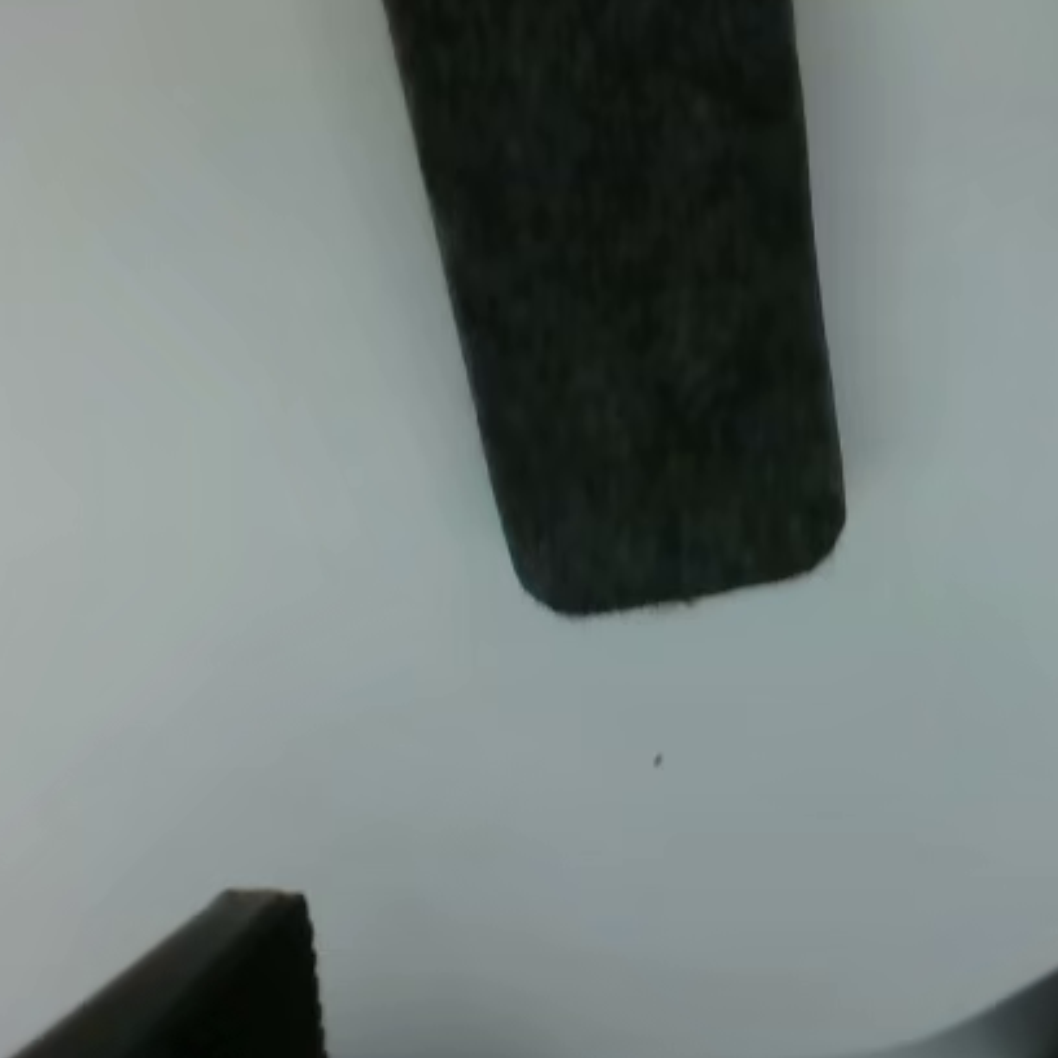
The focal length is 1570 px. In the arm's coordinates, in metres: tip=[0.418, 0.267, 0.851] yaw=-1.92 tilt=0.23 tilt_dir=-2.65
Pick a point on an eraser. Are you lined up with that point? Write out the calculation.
Eraser: at (618, 258)
Spot straight below the gripper: (641, 364)
Gap right in the picture ≈ -0.002 m
Gap up in the picture ≈ 0.015 m
Picture right, in the arm's axes = (cos(yaw), sin(yaw)) = (cos(-1.92), sin(-1.92)) = (-0.342, -0.940)
Picture up, in the arm's axes = (-sin(yaw), cos(yaw)) = (0.940, -0.342)
Move = gap right × picture right + gap up × picture up = -0.002 × (-0.342, -0.940) + 0.015 × (0.940, -0.342) = (0.015, -0.003) m
New position = tip + move = (0.418, 0.267) + (0.015, -0.003) = (0.433, 0.264) m
Distance to move = √(0.015² + (-0.003)²) = 0.015 m
Lined up (within 0.02 m)? 0.015 < 0.02, so yes
